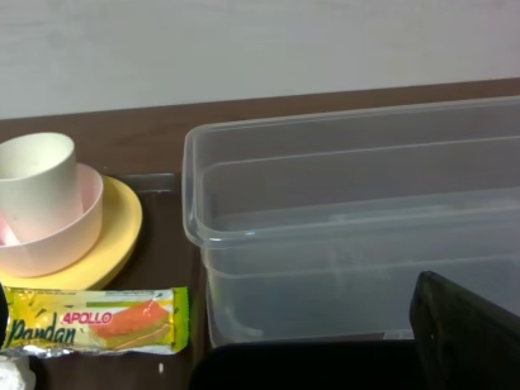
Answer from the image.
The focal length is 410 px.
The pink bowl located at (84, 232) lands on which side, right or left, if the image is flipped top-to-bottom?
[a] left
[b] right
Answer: a
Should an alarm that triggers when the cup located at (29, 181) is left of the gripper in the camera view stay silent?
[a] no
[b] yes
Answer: a
